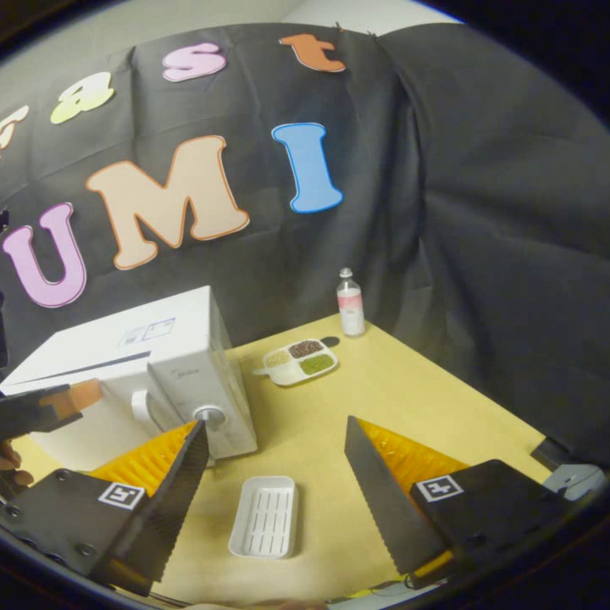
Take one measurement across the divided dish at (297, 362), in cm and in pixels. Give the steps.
Physical size ≈ 16.9 cm
Edges: (265, 374), (331, 350)
Size in pixels = √((331 − 265)² + (374 − 350)²) = 70 px
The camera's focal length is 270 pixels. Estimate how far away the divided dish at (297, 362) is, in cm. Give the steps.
Depth = focal length × physical size ÷ size in pixels = 270 × 16.9 ÷ 70 = 65.2 cm
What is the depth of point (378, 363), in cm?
55.2
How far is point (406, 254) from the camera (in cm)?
82.7
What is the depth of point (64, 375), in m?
0.301
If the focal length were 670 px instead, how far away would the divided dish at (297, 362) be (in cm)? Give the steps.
Depth = focal length × physical size ÷ size in pixels = 670 × 16.9 ÷ 70 = 161.8 cm
